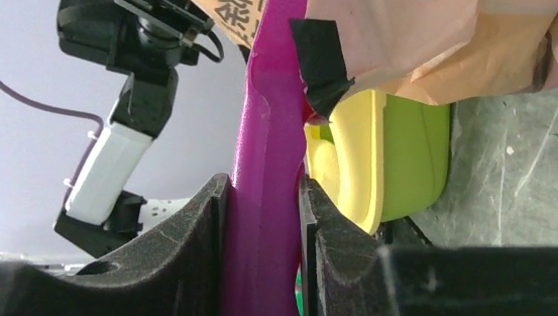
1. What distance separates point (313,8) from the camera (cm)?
15.4 cm
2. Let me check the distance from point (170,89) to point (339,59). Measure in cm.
36.6 cm
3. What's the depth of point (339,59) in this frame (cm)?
15.3 cm
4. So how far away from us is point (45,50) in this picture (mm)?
847 mm
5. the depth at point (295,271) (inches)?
4.4 in
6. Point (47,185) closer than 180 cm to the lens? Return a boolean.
true
